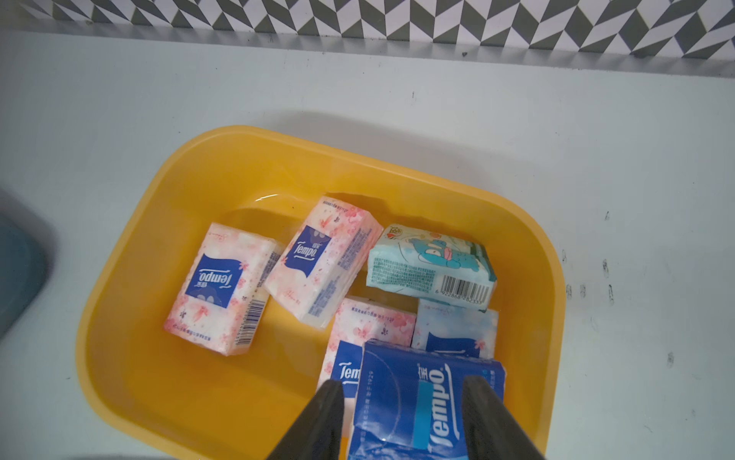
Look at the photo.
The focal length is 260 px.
Question: Putting the pink-white plastic-wrapped tissue pack seen at (215, 313) and the pale blue pack seen at (422, 264) in a lunchbox without changing their sideways order in the image, on which side does the pale blue pack seen at (422, 264) end up: right or left?
(A) right
(B) left
Answer: (A)

Question: To line the pink-white plastic-wrapped tissue pack seen at (215, 313) up vertically with the pink tissue pack seen at (366, 320) in the picture, must the pink-white plastic-wrapped tissue pack seen at (215, 313) slide to the right?
(A) yes
(B) no
Answer: (A)

